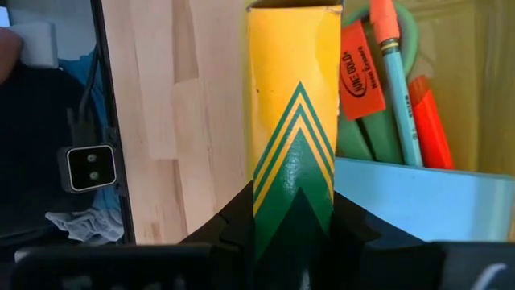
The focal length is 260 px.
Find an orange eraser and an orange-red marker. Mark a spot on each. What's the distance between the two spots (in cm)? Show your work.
Orange eraser: pixel (356, 80), depth ≈ 13.3 cm
Orange-red marker: pixel (430, 121), depth ≈ 12.5 cm
Gap across the image ≈ 4.0 cm
Depth gap = 13.3 - 12.5 = 0.8 cm
Distance = √(gap across the image² + depth gap²) = √(4.0² + 0.8²) = 4.1 cm
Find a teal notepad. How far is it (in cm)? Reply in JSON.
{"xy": [418, 193], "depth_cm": 12.9}
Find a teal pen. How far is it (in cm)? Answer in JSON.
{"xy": [394, 73], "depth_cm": 12.5}
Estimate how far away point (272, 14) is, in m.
0.060
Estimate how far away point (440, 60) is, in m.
0.128
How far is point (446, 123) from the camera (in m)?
0.130
